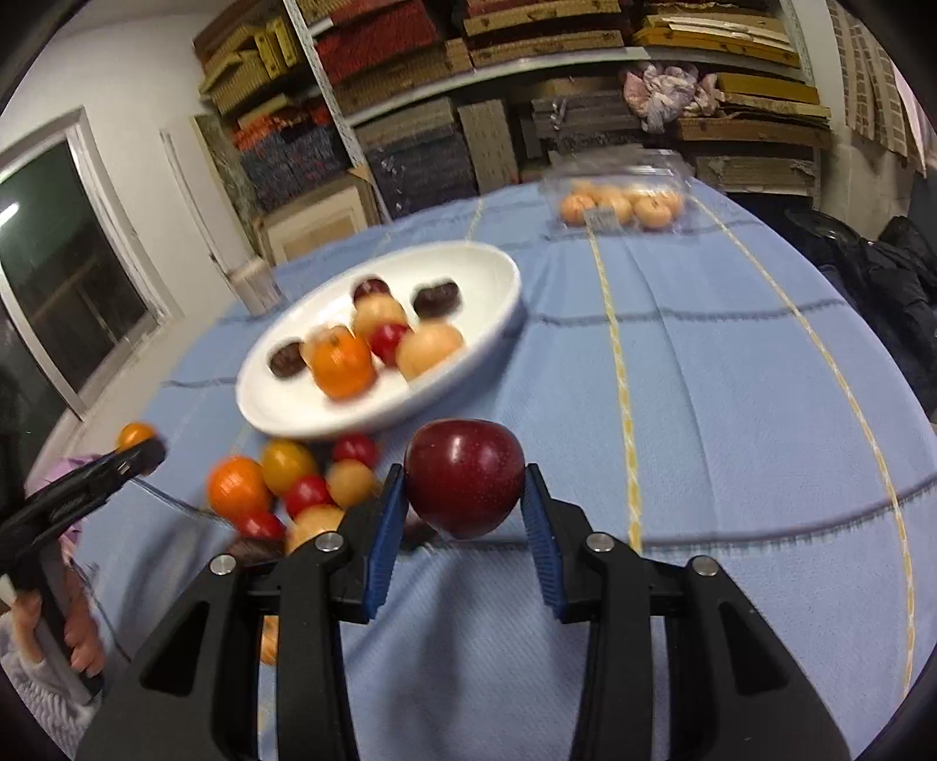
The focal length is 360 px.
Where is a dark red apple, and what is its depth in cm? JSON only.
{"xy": [466, 477], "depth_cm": 9.9}
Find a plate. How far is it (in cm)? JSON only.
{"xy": [469, 264], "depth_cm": 32.5}
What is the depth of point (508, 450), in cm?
10.7
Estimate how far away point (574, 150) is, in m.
1.023
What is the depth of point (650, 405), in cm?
18.2
